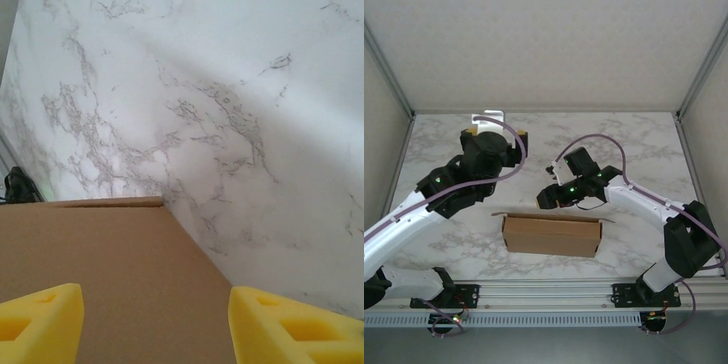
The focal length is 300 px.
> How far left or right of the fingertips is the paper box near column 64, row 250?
From here, 2.0 inches to the left.
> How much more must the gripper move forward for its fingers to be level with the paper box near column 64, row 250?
I'd say 2.4 inches.
